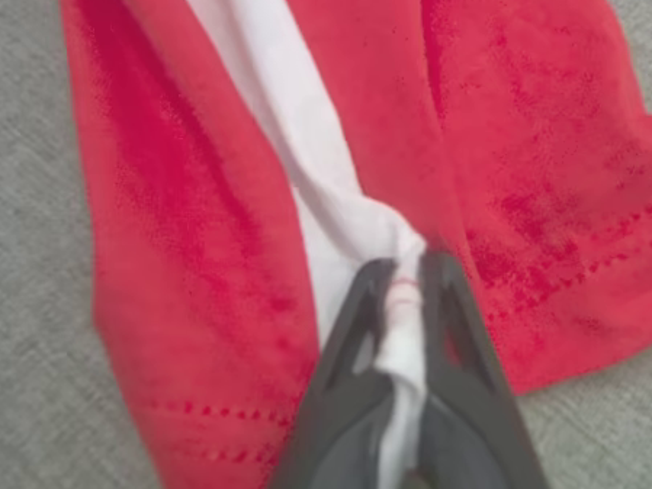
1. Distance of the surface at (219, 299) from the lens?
10.7 cm.
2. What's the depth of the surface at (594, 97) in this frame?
10.9 cm.
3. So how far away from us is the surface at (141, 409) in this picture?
9.9 cm.
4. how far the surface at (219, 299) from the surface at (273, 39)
4.5 cm.
